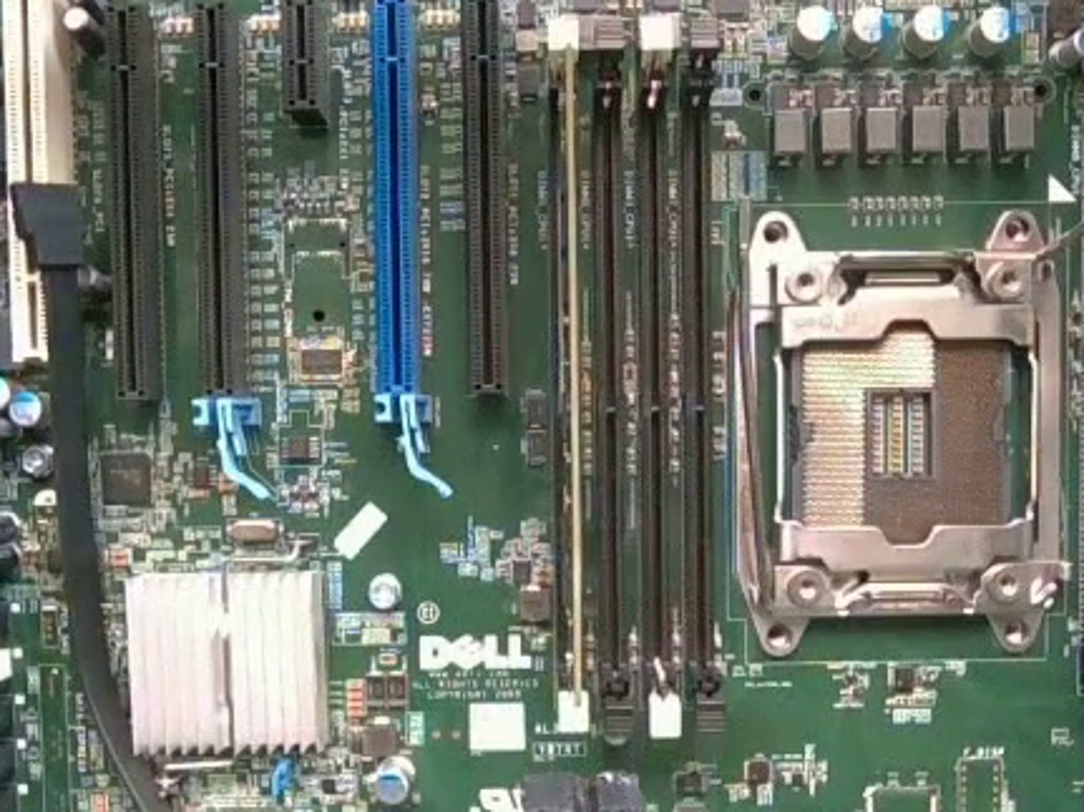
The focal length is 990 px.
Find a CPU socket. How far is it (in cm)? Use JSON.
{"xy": [899, 373], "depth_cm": 22.7}
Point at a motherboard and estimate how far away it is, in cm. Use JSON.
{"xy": [612, 373], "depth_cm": 22.9}
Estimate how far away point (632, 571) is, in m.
0.230
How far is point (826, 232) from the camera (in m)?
0.229
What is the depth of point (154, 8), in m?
0.230
